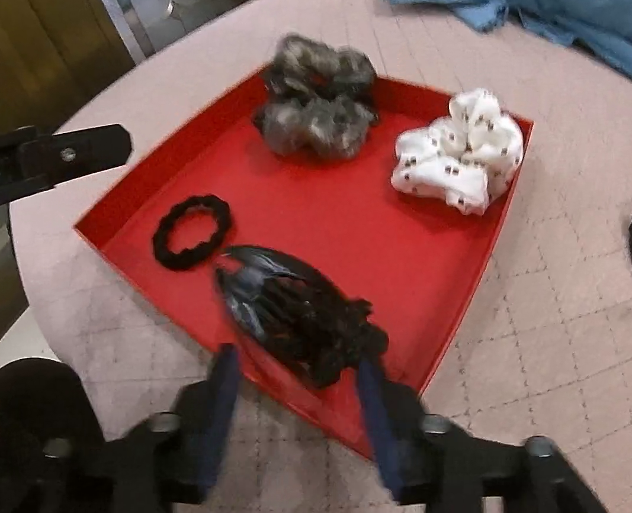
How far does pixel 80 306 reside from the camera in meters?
0.232

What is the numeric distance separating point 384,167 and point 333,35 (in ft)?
0.910

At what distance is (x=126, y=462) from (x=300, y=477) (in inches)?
4.24

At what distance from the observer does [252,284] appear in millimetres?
149

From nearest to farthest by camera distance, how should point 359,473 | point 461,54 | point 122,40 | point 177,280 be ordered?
point 359,473, point 177,280, point 461,54, point 122,40

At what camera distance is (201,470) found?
0.066 meters

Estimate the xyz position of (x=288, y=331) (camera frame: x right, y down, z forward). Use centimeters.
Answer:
(-1.1, 3.0, 14.2)

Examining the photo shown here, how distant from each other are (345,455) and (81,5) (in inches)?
39.44

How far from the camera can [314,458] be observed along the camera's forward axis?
0.150 metres

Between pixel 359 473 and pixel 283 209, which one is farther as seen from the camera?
pixel 283 209

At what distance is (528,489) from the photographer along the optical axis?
0.057m

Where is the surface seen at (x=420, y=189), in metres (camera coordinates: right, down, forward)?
(0.062, -0.040, 0.205)

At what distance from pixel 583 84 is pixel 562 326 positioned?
0.989 ft

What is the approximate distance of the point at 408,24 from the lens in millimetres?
399

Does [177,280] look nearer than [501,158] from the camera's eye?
No

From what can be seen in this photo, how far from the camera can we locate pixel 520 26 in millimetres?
376

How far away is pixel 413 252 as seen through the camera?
8.00 inches

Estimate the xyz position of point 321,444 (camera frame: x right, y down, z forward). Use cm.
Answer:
(0.4, 8.7, 15.3)

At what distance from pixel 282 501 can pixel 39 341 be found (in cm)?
95.1

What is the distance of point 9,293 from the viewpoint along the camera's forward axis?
2.529ft

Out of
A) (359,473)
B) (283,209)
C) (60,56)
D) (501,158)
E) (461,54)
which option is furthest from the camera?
(60,56)

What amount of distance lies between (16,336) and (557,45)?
1367 millimetres
